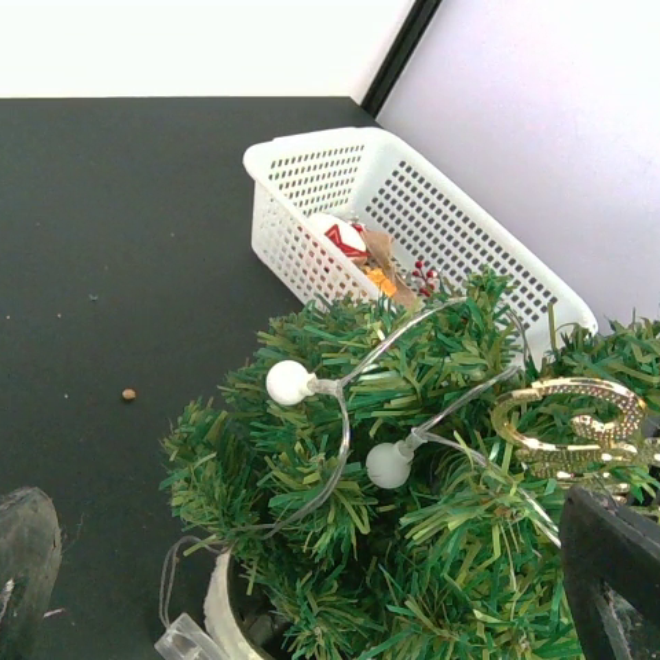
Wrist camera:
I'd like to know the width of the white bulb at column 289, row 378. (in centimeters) Roughly 1.5cm
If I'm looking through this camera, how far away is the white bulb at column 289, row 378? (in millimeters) Roughly 184mm
